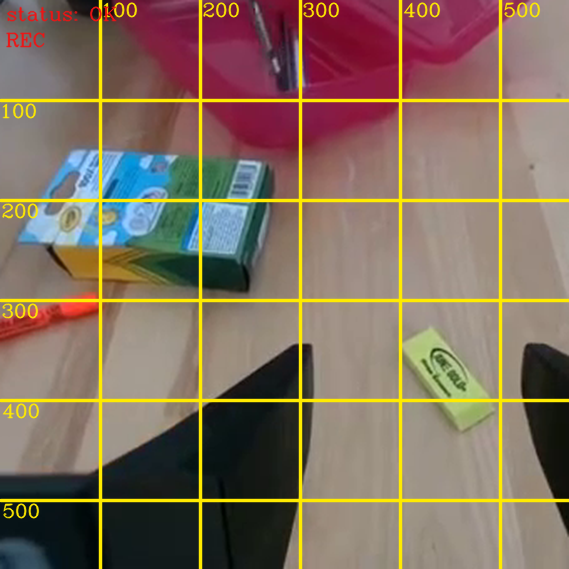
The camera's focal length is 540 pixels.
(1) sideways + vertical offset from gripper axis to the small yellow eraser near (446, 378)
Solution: In the plane at right angles to the fingers, the tool must move to align with the small yellow eraser near (446, 378) by 28 millimetres to the right and 79 millimetres down.
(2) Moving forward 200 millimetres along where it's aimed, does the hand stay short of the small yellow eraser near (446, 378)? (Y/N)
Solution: N
